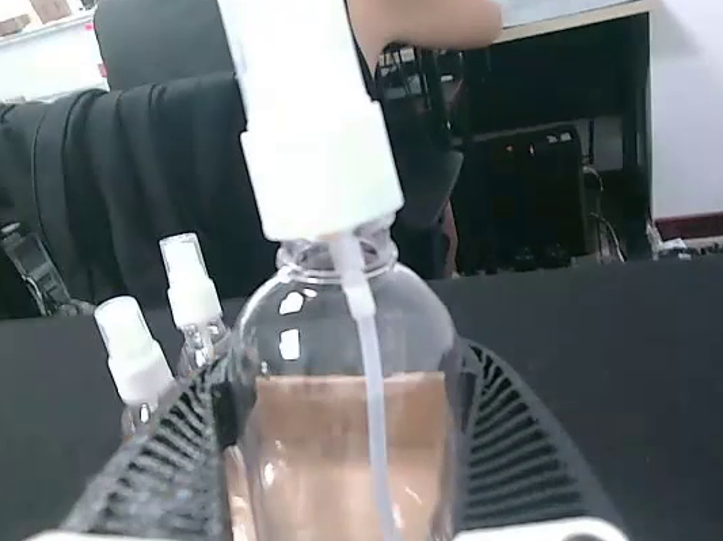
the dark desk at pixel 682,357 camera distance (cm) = 31.5
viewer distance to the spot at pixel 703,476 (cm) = 26.1
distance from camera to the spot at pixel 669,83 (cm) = 149.0
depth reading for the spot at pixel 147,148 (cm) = 63.6
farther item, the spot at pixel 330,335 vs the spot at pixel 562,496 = spot at pixel 330,335
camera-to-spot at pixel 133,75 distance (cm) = 77.3
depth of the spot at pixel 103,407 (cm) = 42.2
